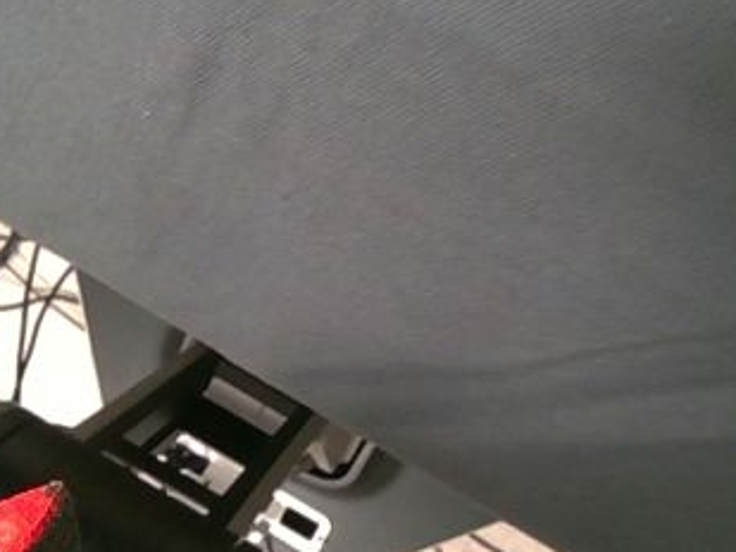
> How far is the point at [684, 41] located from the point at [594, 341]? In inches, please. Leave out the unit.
1.8
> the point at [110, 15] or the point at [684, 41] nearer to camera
point at [684, 41]
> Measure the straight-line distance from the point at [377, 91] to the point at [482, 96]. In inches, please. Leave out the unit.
0.6
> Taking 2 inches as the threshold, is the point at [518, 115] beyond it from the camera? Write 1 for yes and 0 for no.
1
